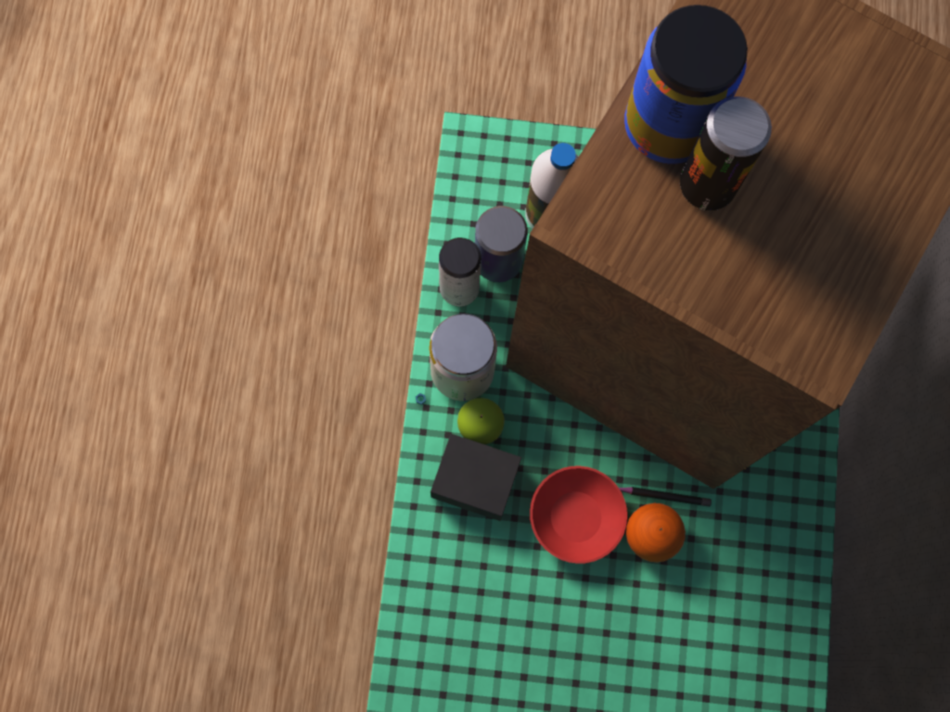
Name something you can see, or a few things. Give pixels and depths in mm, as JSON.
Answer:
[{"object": "pen", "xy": [667, 496], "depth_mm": 1586}, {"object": "can", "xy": [459, 271], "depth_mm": 1524}]

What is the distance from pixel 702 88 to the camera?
1.001m

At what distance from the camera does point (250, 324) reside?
7.747 ft

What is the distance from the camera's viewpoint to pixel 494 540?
158.0cm

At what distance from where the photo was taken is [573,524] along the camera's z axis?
5.190 ft

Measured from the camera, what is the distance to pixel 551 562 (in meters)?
1.574

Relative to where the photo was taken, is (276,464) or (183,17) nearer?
(276,464)

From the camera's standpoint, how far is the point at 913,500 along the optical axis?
1.825m

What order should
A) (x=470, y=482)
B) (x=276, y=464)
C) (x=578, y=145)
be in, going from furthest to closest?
(x=276, y=464)
(x=578, y=145)
(x=470, y=482)

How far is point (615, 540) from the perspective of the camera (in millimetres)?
1549

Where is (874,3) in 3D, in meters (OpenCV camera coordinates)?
(0.821, -0.725, 2.548)

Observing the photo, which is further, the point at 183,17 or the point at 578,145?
the point at 183,17

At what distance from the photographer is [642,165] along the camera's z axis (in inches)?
45.06

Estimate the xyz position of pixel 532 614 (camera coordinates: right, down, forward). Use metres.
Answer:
(0.073, 0.325, 1.558)

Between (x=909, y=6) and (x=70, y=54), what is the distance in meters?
1.711

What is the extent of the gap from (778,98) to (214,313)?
1443 mm

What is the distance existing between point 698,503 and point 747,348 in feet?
1.715

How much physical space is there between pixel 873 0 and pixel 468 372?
1.544 meters
